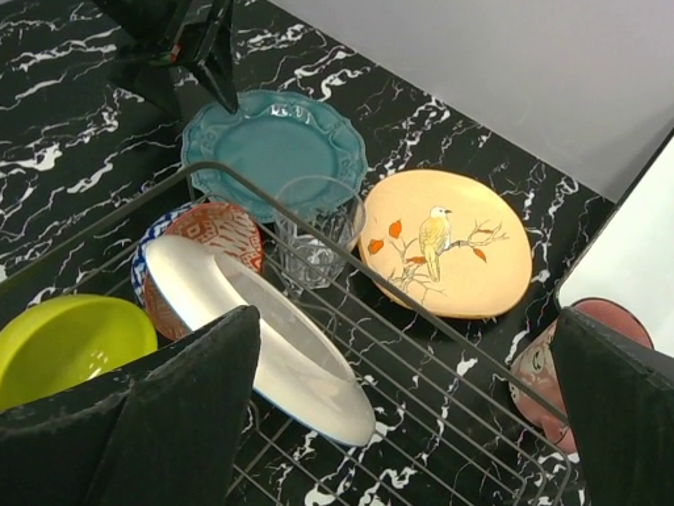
The TCP must translate sideways to align with the yellow-green bowl at column 74, row 338, by 231 millimeters to the left.
Along the gripper's pointing direction, the yellow-green bowl at column 74, row 338 lies ahead of the fingertips by 103 millimeters.
Laterally, the pink cup at column 531, row 367 lies away from the gripper tips by 114 millimeters to the right.
In the left-right direction, the small red-patterned bowl at column 222, row 226 is displaced from the claw by 152 millimeters to the left.
